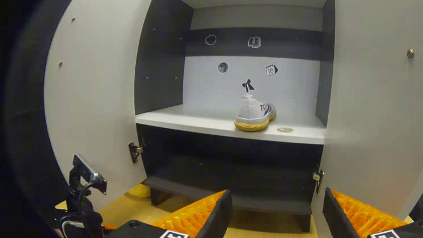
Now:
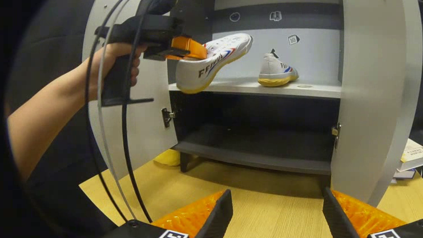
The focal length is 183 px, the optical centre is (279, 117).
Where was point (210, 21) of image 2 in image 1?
[184, 43]
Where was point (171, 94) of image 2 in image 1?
[138, 127]
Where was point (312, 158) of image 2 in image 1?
[290, 200]
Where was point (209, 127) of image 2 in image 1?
[178, 160]
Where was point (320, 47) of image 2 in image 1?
[299, 80]
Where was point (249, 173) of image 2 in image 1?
hidden
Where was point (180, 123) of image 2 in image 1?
[148, 157]
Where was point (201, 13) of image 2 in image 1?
[175, 32]
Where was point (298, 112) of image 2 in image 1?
[273, 146]
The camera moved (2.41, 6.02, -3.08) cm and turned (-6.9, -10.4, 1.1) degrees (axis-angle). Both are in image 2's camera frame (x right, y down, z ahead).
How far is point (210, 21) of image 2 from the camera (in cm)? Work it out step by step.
In image 1: (184, 43)
Lens distortion: too large to triangulate
Depth ≈ 60.3 cm
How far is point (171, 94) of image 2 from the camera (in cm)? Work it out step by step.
In image 1: (138, 127)
Lens distortion: too large to triangulate
Depth ≈ 47.6 cm
